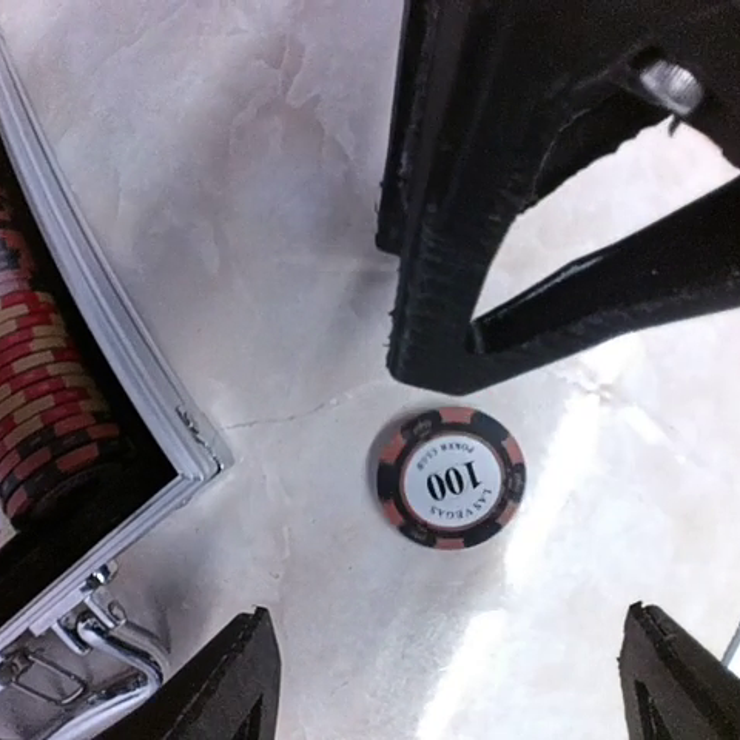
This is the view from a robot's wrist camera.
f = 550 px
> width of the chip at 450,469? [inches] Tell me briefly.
About 1.6 inches, judging by the image.
